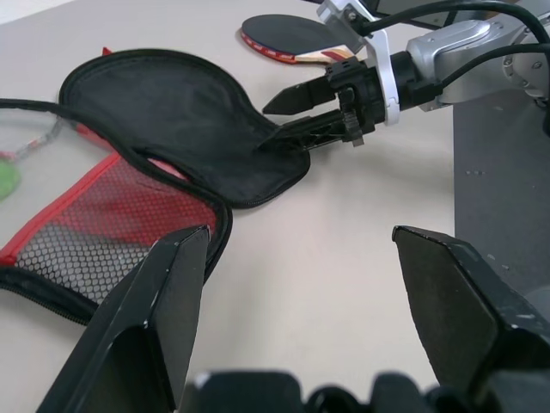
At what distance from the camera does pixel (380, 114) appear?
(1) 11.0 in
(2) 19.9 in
(1)

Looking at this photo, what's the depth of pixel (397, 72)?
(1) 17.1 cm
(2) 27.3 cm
(2)

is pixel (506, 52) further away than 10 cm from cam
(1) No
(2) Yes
(2)

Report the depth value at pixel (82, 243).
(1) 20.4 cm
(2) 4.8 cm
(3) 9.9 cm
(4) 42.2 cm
(1)

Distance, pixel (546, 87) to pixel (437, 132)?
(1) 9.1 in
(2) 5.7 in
(2)

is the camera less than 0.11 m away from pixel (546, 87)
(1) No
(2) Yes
(1)

